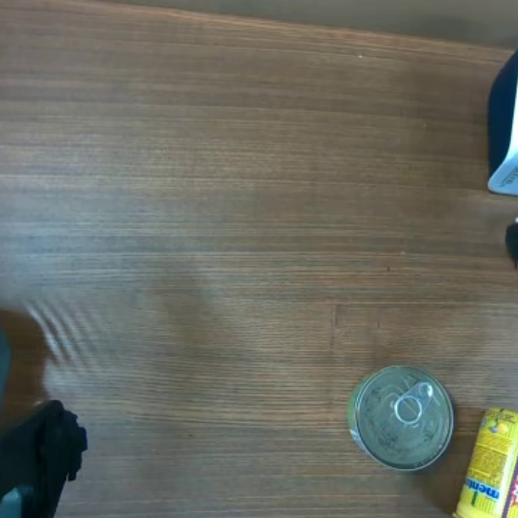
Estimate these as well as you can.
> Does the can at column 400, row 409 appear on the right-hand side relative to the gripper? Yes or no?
Yes
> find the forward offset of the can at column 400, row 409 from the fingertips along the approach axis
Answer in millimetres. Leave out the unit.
193
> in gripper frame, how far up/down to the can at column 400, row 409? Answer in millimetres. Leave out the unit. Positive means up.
-181
